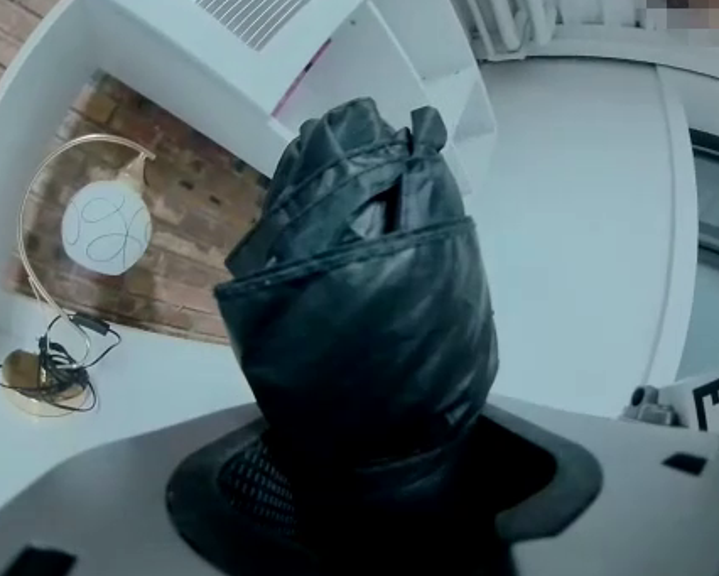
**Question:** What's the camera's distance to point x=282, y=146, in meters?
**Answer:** 0.359

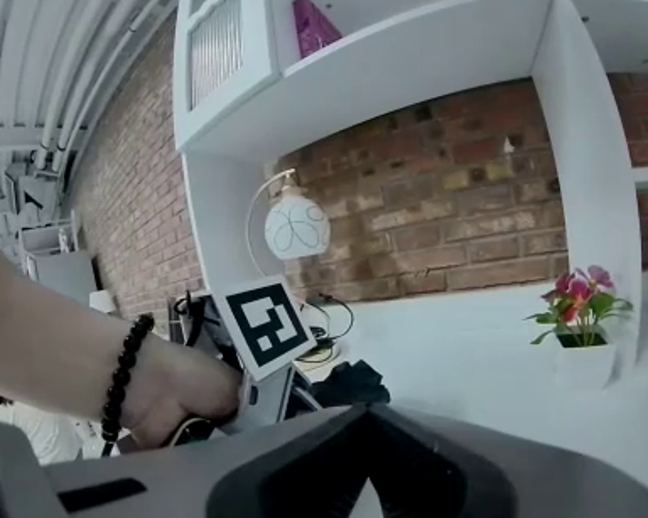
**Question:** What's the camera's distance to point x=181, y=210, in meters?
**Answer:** 1.131

